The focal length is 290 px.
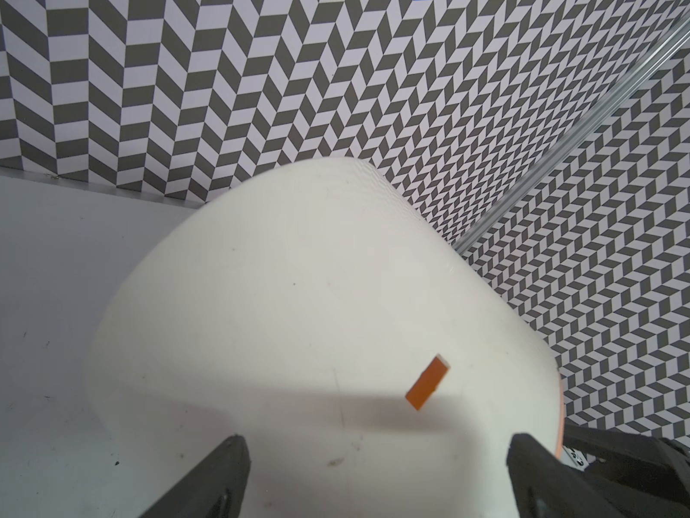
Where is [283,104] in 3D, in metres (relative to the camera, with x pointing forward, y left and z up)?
(0.393, 0.078, 0.186)

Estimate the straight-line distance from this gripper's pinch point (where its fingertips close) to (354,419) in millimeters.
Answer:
7

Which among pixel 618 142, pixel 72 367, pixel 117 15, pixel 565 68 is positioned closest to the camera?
pixel 72 367

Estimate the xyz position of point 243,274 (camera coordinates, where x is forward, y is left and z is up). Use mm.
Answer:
(112, 38, -6)

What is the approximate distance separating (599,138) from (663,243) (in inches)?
9.72

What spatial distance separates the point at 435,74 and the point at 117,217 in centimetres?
45.9

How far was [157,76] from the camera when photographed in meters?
0.326

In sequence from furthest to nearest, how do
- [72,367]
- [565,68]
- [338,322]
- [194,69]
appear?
1. [565,68]
2. [194,69]
3. [72,367]
4. [338,322]

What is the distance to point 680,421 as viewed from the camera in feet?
1.671

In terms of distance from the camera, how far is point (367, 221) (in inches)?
5.53

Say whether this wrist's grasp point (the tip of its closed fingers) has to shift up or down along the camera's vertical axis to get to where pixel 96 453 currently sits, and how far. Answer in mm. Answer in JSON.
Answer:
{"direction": "down", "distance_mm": 82}

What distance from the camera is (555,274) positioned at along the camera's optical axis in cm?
69.3

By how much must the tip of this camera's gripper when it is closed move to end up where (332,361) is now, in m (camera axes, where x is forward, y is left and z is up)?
(0.012, 0.010, 0.021)

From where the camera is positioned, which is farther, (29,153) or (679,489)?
(29,153)

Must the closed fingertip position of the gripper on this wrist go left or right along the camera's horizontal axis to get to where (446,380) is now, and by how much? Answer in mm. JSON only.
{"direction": "right", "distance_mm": 34}

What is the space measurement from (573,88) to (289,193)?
2.294ft

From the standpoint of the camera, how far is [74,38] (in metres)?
0.286

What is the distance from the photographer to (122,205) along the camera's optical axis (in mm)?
364

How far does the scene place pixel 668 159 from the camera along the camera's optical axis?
0.539m

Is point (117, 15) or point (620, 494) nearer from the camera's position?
point (620, 494)

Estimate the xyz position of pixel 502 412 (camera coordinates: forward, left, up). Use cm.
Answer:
(10.8, -6.2, -5.7)

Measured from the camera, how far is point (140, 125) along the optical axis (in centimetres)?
35.3

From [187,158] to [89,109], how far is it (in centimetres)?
9.6

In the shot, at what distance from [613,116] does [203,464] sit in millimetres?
883

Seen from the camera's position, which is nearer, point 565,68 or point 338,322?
point 338,322

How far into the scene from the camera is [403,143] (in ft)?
1.704

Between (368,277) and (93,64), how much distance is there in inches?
14.02
